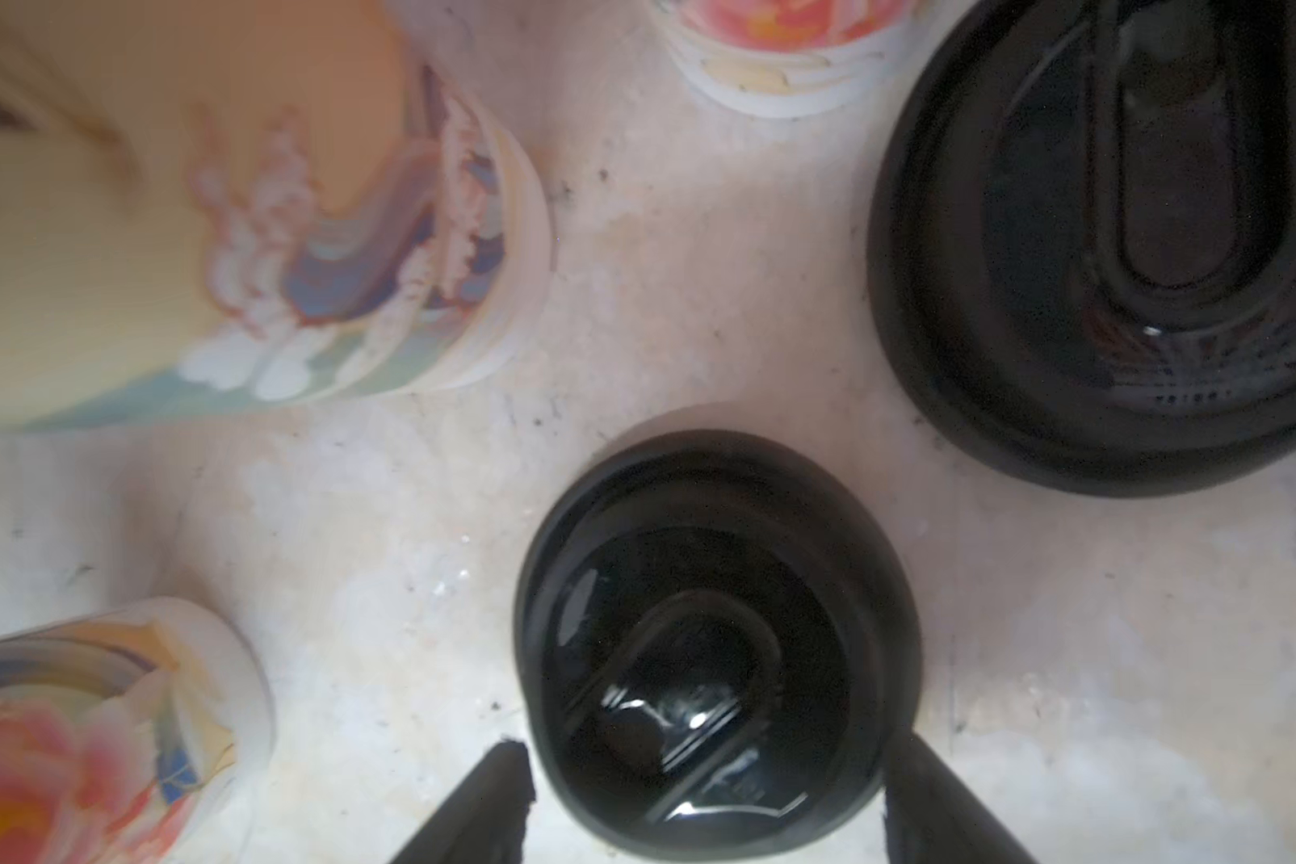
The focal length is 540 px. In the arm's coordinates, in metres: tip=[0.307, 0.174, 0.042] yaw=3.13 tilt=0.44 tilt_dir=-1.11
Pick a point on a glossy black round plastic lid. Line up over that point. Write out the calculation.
Glossy black round plastic lid: at (719, 651)
Going straight down, the gripper lands at: (716, 747)
Error right in the picture ≈ 0.000 m
Error up in the picture ≈ 0.018 m
Picture right, in the arm's axes = (cos(yaw), sin(yaw)) = (cos(3.13), sin(3.13)) = (-1.000, 0.012)
Picture up, in the arm's axes = (-sin(yaw), cos(yaw)) = (-0.012, -1.000)
Move = error right · picture right + error up · picture up = 0.000 · (-1.000, 0.012) + 0.018 · (-0.012, -1.000) = (0.000, -0.018) m
Target = tip + move = (0.307, 0.174) + (0.000, -0.018) = (0.307, 0.156) m
Distance to move = √(0.000² + (-0.018)²) = 0.018 m
Lined up already (within 0.02 m)? 0.018 < 0.02, so yes
